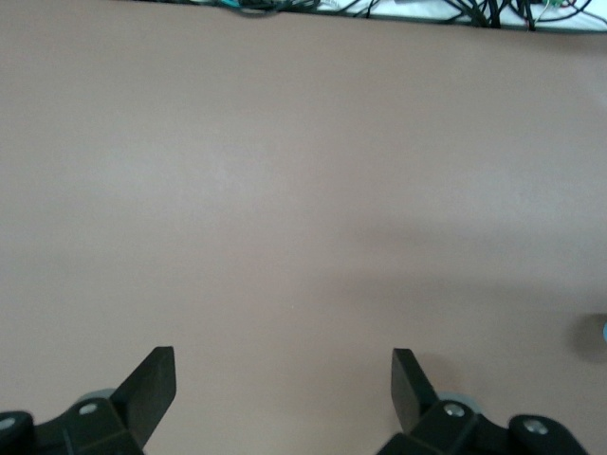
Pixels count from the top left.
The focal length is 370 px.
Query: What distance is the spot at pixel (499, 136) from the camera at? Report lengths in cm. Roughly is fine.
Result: Roughly 58 cm.
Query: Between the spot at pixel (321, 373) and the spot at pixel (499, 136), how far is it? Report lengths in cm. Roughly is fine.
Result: 48 cm or so.
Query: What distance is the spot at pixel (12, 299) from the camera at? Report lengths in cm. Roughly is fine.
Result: The depth is 61 cm.
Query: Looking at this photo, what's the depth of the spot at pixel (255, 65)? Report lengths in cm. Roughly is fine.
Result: 58 cm or so.
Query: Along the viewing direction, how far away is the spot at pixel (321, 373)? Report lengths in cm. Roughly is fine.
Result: The spot at pixel (321, 373) sits about 61 cm away.
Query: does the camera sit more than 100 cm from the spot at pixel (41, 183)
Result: no
